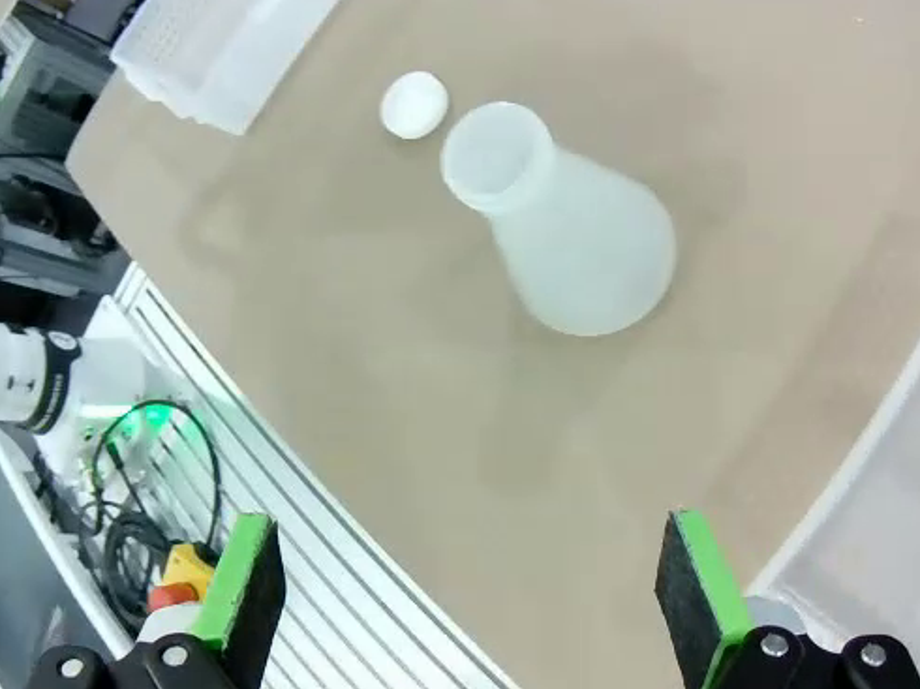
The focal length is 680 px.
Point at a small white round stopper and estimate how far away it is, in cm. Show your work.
Location: (412, 102)
Endpoints: (389, 131), (439, 81)
Span in the image = √((439 - 389)² + (131 - 81)²) = 71 px
True span ≈ 5.5 cm
Depth = focal length × true span / span in the image = 680 × 5.5 / 71 = 52.7 cm
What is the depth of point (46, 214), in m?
1.975
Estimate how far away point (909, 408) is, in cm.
32.0
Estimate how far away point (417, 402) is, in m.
0.466
